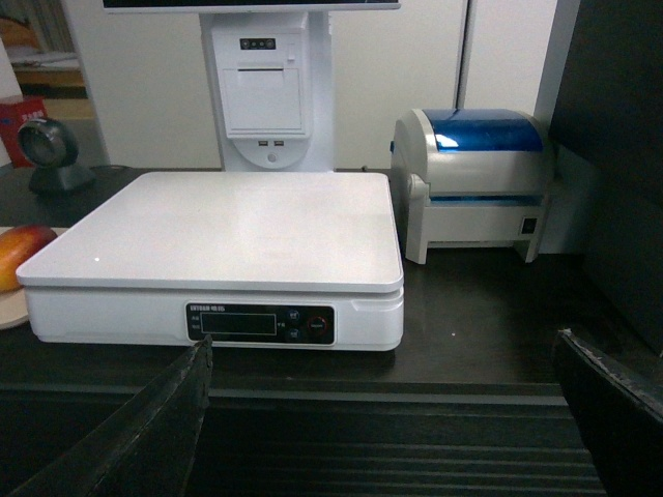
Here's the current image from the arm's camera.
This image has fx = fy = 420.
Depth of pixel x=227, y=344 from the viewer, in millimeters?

Roughly 378 mm from the viewpoint.

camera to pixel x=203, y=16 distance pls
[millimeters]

Estimated at 552 mm.

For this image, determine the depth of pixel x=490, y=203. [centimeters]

Roughly 50.8 cm.

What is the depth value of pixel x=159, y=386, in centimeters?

That's 8.2 cm.

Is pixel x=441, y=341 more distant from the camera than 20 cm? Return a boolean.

true

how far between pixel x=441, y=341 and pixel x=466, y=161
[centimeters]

roughly 20.8 cm

